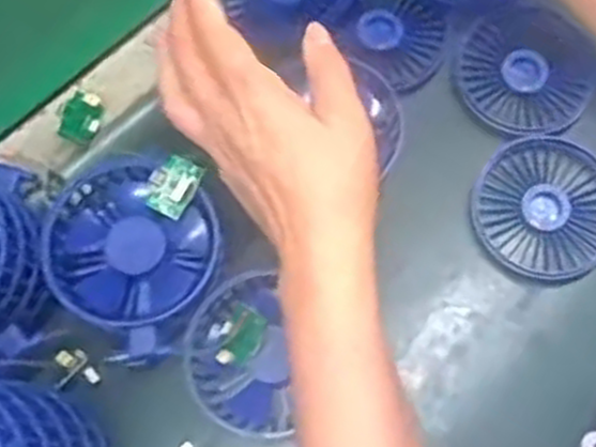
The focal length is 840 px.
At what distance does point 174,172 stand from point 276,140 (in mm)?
84

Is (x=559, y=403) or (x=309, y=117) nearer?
(x=309, y=117)

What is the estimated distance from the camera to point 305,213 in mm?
393

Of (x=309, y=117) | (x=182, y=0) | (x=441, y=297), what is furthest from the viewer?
(x=441, y=297)

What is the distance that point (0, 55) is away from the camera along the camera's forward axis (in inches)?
25.18

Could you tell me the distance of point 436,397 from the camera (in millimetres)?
469

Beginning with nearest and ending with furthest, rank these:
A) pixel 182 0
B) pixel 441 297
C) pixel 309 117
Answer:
pixel 309 117 < pixel 182 0 < pixel 441 297

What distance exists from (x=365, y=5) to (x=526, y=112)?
12.3 centimetres

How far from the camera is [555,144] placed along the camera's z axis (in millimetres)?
495

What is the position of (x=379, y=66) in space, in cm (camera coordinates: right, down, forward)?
(5.2, -9.9, 52.1)

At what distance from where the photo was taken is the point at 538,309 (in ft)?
1.595

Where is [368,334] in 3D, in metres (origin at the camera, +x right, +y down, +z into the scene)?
(0.033, 0.051, 0.388)

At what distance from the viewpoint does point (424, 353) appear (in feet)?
1.560

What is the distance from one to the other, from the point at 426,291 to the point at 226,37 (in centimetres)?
19.2

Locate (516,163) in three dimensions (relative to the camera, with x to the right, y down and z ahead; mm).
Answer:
(133, -37, 497)

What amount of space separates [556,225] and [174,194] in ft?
0.727

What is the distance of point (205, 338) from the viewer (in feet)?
1.554

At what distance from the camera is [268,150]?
0.393 metres

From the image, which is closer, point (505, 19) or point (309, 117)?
point (309, 117)

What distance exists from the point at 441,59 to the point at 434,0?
1.57 inches

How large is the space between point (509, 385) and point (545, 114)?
0.545 feet

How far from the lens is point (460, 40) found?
523 millimetres

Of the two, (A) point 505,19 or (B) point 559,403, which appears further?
(A) point 505,19
